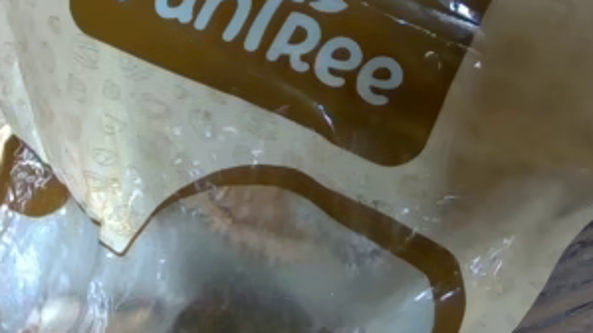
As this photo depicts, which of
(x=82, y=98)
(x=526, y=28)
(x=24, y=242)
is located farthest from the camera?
(x=24, y=242)

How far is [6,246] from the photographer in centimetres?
16.9

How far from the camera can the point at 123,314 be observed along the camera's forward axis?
152 millimetres

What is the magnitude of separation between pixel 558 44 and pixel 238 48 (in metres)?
0.053

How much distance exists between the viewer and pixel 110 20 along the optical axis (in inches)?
4.63

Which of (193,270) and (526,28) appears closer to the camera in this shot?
(526,28)

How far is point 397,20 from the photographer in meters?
0.106

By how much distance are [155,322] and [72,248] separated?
0.030 metres

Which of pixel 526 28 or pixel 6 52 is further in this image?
pixel 6 52

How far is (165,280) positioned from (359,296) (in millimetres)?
44

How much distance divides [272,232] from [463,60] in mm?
47

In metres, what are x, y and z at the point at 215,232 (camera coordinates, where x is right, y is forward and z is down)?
(-0.016, 0.129, 0.013)

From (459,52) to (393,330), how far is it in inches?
2.25

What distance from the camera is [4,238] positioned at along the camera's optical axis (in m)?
0.169

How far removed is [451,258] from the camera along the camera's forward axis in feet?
0.391

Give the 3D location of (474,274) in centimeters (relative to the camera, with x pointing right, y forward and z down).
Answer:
(3.4, 12.2, 2.0)

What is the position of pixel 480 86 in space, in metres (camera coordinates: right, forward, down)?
(0.030, 0.106, -0.013)

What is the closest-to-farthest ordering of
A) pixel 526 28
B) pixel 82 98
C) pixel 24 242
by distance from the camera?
pixel 526 28, pixel 82 98, pixel 24 242

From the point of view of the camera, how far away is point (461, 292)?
0.125 metres

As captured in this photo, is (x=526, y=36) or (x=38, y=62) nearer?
(x=526, y=36)

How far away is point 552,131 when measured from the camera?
0.108 meters

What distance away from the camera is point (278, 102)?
0.363 feet

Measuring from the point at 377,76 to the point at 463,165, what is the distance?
0.021m
